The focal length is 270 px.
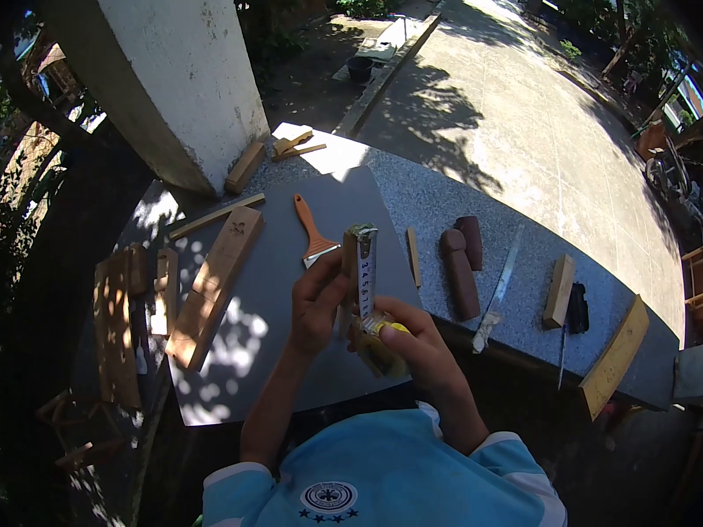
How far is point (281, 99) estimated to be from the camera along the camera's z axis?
2.022 meters

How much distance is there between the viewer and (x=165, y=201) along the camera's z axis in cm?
51.4

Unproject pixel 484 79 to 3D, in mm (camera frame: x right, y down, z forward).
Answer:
(1454, -1999, 2154)

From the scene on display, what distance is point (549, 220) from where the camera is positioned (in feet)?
5.308

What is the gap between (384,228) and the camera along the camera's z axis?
0.479m

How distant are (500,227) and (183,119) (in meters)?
0.623

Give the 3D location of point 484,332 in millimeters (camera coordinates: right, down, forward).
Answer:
(236, 121, 428)

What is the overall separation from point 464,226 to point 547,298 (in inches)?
10.08

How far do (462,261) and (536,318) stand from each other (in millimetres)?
219

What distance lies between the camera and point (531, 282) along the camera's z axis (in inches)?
18.67

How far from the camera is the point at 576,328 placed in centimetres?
43.3

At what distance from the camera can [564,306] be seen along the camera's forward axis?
0.421 m

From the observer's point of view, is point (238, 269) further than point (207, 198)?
No

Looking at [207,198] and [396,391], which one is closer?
[396,391]

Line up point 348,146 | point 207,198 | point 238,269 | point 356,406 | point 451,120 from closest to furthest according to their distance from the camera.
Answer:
point 356,406 → point 238,269 → point 207,198 → point 348,146 → point 451,120

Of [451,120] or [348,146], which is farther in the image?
[451,120]

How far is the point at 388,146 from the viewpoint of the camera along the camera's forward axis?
1.714m

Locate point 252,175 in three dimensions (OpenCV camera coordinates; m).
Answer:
(-0.212, -0.190, 0.532)

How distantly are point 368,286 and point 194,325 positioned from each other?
31.9 cm

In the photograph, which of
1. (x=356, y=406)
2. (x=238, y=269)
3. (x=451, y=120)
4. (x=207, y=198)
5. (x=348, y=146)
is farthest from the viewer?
(x=451, y=120)

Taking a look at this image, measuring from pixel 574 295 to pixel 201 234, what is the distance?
31.62 inches

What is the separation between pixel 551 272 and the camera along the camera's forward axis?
48.5 cm

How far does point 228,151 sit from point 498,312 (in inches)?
23.78
